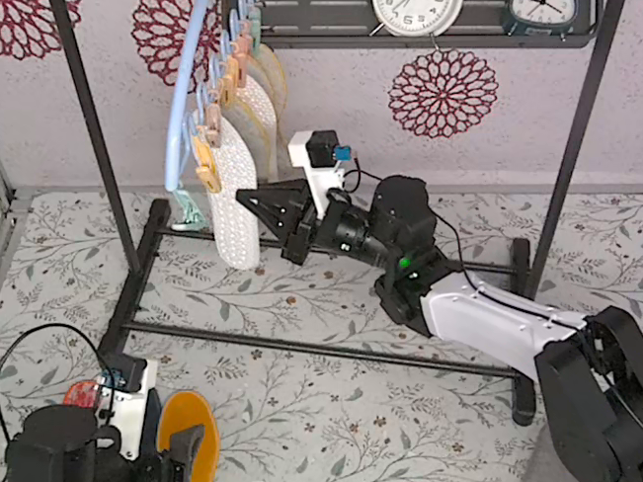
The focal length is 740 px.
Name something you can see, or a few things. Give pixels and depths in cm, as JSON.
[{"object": "small green alarm clock", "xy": [544, 0], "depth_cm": 91.5}]
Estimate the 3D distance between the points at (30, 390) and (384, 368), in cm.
48.7
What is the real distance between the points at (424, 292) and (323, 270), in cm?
39.6
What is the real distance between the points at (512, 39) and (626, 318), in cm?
45.2
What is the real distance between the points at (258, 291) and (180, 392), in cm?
19.7
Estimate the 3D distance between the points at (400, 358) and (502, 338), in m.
0.37
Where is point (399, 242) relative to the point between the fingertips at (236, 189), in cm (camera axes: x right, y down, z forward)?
17.8, 6.3, -7.7
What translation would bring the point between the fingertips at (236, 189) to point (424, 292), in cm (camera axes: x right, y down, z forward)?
20.2, 11.5, -9.0
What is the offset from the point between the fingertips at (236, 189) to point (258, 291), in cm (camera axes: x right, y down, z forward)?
0.4, 12.9, 26.3
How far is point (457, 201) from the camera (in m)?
1.23
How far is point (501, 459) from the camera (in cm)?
93.8
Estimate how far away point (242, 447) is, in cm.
94.7
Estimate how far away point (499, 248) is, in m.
1.16
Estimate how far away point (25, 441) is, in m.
0.55
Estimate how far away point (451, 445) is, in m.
0.95
